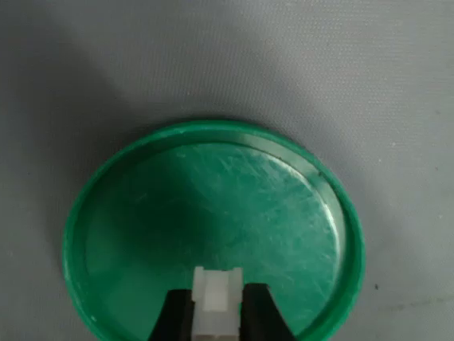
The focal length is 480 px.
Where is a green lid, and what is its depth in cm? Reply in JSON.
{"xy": [264, 214], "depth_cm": 13.9}
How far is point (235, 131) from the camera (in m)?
0.129
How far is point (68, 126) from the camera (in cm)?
13.4
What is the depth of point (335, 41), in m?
0.119
